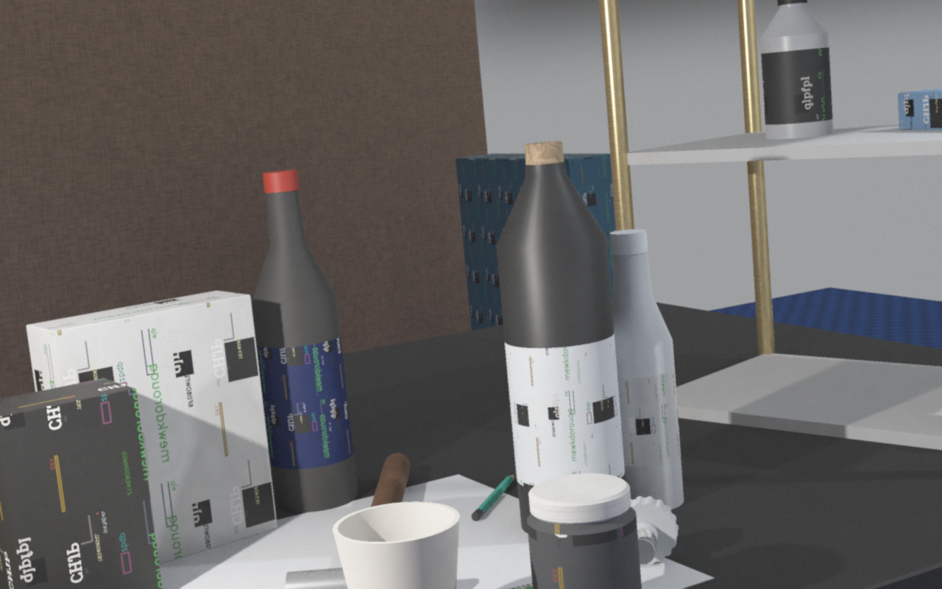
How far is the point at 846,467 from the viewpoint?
1198 mm

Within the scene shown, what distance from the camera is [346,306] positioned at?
5342mm

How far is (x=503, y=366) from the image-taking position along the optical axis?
1.764 m

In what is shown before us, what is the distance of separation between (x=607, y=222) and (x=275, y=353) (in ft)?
9.245

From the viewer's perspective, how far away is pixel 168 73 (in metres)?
4.524

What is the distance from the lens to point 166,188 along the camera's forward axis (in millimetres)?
4518

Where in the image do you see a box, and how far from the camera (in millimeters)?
[179, 408], 1109 millimeters

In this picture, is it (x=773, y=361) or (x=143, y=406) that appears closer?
(x=143, y=406)

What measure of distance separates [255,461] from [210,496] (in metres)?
0.049

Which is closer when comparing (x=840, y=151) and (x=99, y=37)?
(x=840, y=151)

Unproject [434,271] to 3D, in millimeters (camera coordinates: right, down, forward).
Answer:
(-157, -100, 5858)

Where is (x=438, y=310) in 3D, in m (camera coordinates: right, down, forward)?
(-0.142, 0.068, 5.883)

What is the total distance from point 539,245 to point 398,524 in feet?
0.831

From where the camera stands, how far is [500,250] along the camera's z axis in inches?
42.15

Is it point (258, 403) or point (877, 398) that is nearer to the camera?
point (258, 403)

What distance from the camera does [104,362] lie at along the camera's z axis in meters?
1.067

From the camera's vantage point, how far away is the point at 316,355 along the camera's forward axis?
1.195m

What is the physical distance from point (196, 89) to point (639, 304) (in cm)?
375.0

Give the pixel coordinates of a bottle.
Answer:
(796, 74)
